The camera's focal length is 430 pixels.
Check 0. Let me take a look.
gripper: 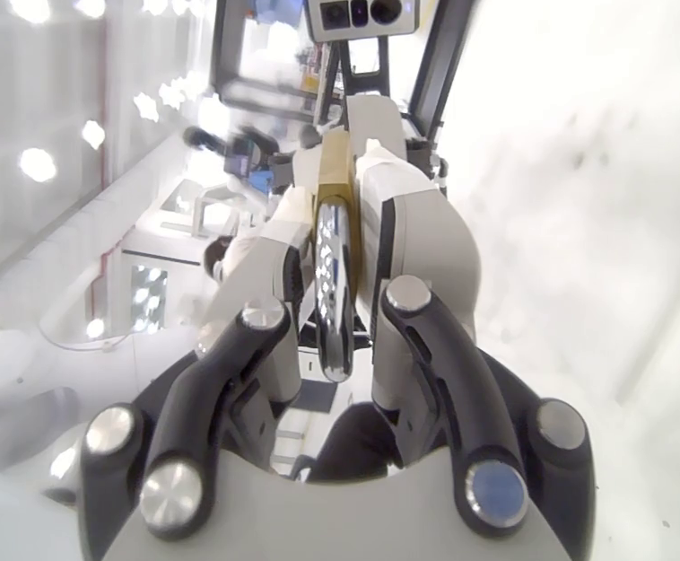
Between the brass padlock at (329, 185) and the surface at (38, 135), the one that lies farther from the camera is the surface at (38, 135).
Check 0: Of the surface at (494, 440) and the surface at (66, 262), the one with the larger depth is the surface at (66, 262).
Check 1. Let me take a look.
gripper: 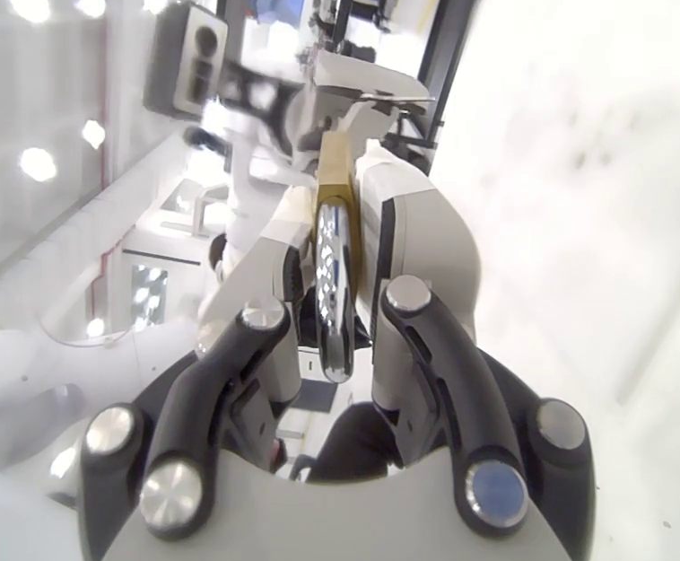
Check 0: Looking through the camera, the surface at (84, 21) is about 423 centimeters away.
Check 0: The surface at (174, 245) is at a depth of 573 centimeters.
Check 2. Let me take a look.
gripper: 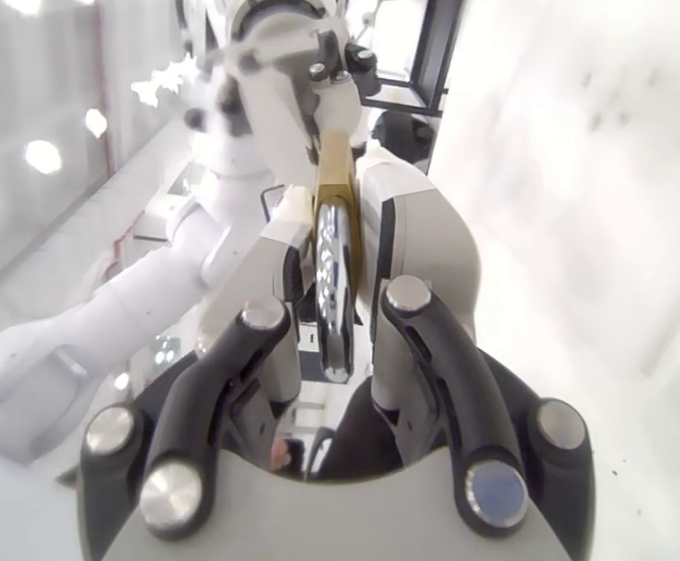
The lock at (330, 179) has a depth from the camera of 11 centimeters.
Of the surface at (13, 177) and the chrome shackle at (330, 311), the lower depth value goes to the chrome shackle at (330, 311).
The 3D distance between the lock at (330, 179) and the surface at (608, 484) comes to 24 centimeters.
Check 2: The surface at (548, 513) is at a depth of 7 centimeters.
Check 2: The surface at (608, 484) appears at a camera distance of 25 centimeters.
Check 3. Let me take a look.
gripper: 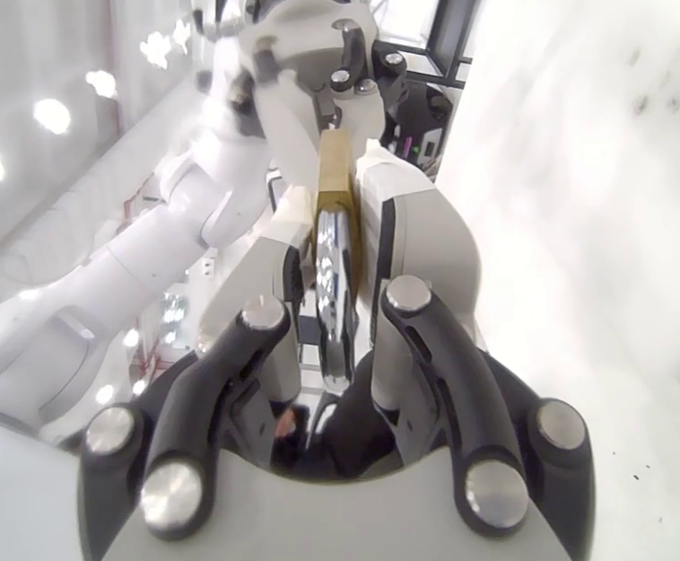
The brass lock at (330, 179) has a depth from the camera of 11 centimeters.
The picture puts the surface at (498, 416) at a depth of 7 centimeters.
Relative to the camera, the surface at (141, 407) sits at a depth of 8 centimeters.
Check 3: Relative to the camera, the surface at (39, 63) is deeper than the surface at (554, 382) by 353 centimeters.
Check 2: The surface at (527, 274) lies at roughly 33 centimeters from the camera.
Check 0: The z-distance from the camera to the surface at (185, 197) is 589 centimeters.
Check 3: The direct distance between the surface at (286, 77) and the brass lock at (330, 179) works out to 9 centimeters.
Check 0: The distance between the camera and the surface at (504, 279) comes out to 36 centimeters.
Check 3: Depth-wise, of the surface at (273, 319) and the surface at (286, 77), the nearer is the surface at (273, 319).
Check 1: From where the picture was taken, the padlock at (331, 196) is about 12 centimeters away.
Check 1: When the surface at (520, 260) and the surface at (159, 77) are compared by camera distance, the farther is the surface at (520, 260).
